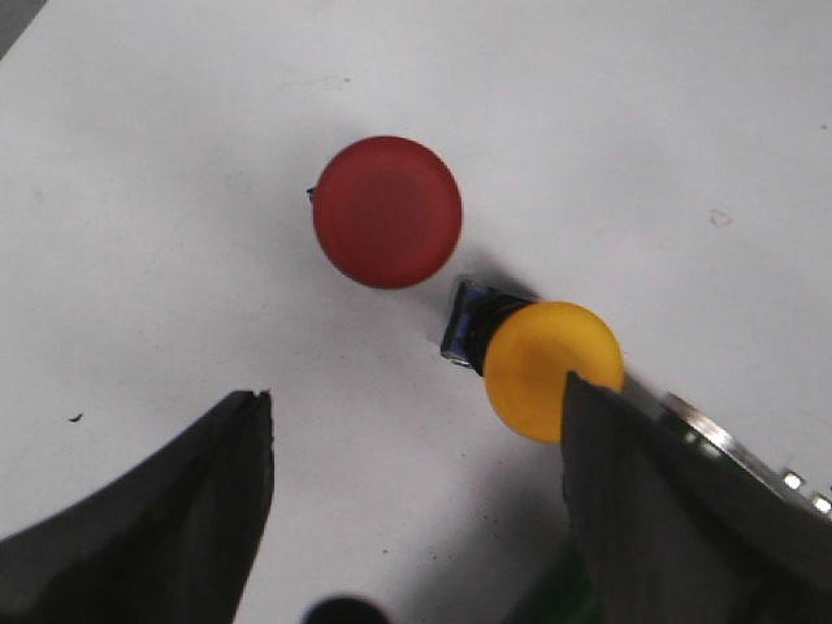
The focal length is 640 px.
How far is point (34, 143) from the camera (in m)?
0.218
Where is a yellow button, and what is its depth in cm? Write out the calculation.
Location: (550, 338)
Edges: (495, 411), (602, 322)
Span in pixels = √((602 − 495)² + (411 − 322)²) = 139 px
Actual span ≈ 3.8 cm
Distance = focal length × actual span / span in pixels = 640 × 3.8 / 139 = 17.5 cm
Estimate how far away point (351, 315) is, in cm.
23.9
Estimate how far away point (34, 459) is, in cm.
22.9
